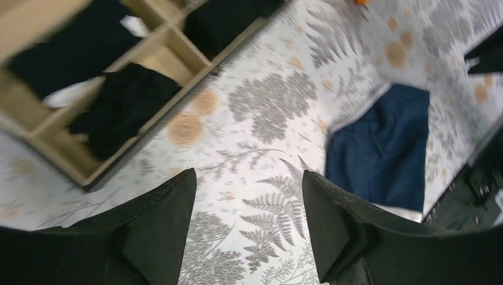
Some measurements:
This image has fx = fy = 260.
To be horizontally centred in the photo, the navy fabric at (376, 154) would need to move left.
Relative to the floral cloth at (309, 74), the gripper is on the left.
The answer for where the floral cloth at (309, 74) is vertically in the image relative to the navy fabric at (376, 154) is up.
